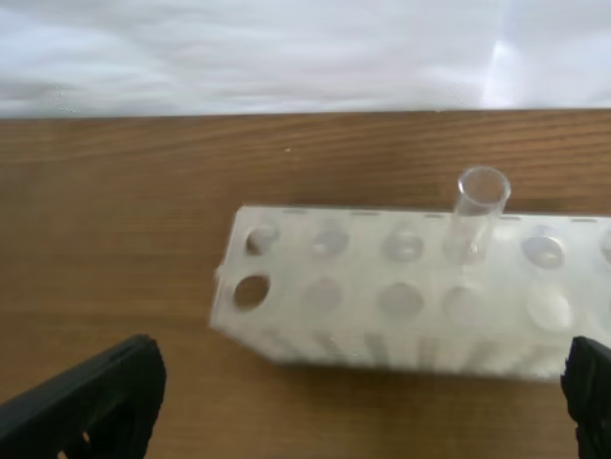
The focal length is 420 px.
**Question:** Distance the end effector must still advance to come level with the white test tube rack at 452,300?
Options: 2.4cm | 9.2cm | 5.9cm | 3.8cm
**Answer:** 5.9cm

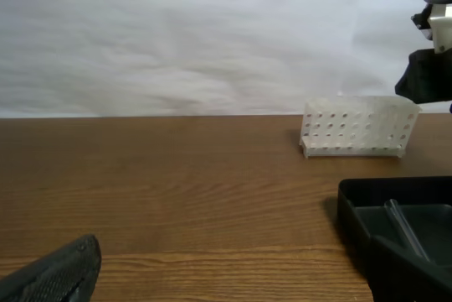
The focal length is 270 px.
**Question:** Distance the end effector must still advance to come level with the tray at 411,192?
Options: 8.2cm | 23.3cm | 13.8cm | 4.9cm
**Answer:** 23.3cm

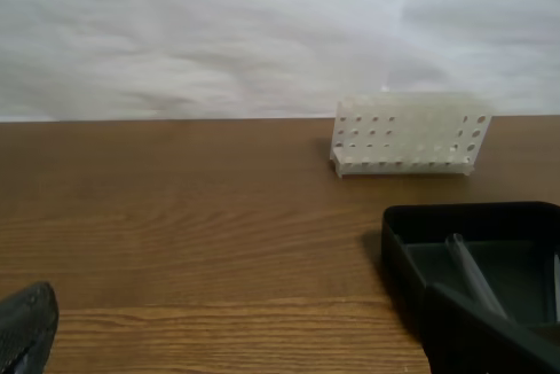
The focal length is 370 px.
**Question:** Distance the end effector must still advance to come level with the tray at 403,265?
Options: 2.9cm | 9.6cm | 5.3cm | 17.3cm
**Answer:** 17.3cm

